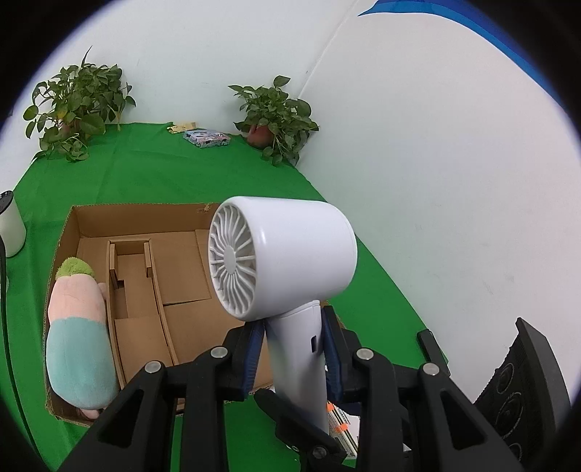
**Question:** Where along the depth axis is the spot at 125,246, counting from the camera? In m, please.
**Answer:** 0.286 m

**Question:** Determine whether the spot at 144,218 is positioned at a distance of less than 0.6 m from the camera. (Y/N)
**Answer:** Y

**Question:** Checking: how far is the spot at 289,88 from the spot at 374,140? In m, please.
**Answer:** 0.611 m

